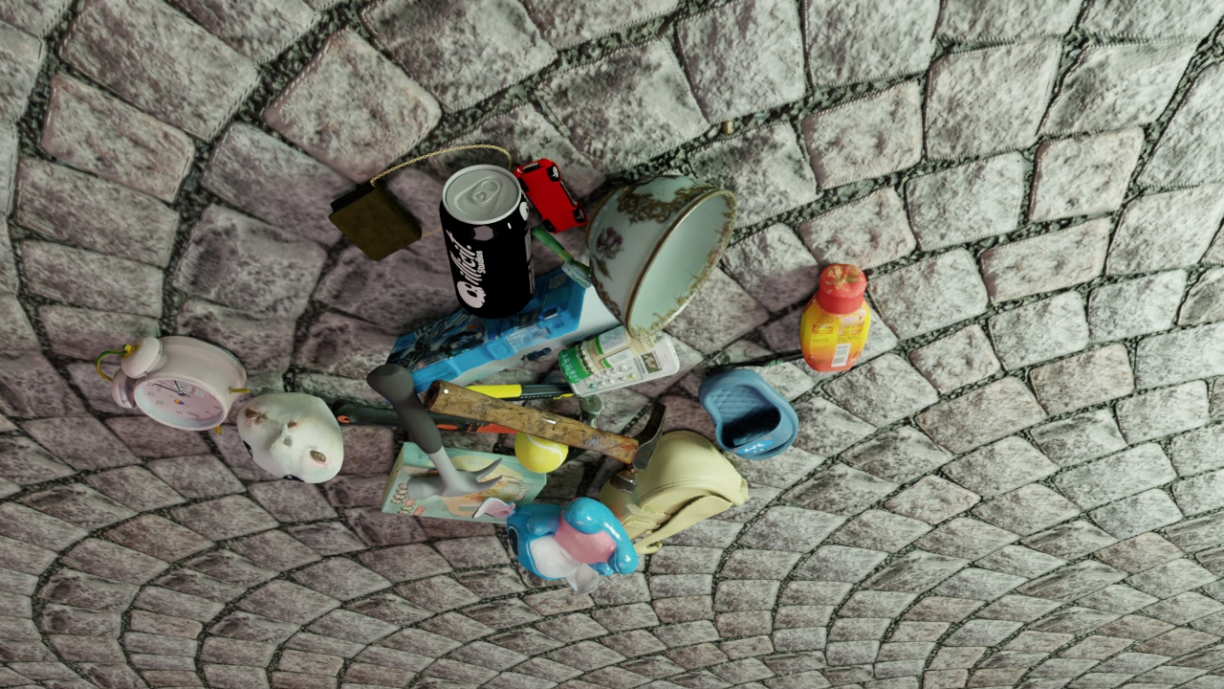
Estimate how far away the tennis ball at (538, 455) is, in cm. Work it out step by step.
Opposite edges: (514, 445), (565, 460)
Physical size parallel to the image plane ≈ 6.5 cm
Size in pixels = √((565 − 514)² + (460 − 445)²) = 53 px
Focal length ≈ 880 px
Distance from the camera = focal length × physical size / size in pixels = 880 × 6.5 / 53 = 107.9 cm
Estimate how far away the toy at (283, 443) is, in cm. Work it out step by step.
Opposite edges: (239, 436), (343, 436)
Physical size parallel to the image plane ≈ 12.8 cm
Size in pixels = 343 − 239 = 104 px
Distance from the camera = focal length × physical size / size in pixels = 880 × 12.8 / 104 = 108.3 cm
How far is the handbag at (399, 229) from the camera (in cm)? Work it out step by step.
Opposite edges: (348, 239), (505, 149)
Physical size parallel to the image plane ≈ 17.3 cm
Size in pixels = √((505 − 348)² + (239 − 149)²) = 181 px
Distance from the camera = focal length × physical size / size in pixels = 880 × 17.3 / 181 = 84.1 cm
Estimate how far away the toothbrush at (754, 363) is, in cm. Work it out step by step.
Opposite edges: (704, 373), (801, 353)
Physical size parallel to the image plane ≈ 11.7 cm
Size in pixels = √((801 − 704)² + (373 − 353)²) = 99 px
Distance from the camera = focal length × physical size / size in pixels = 880 × 11.7 / 99 = 104.0 cm
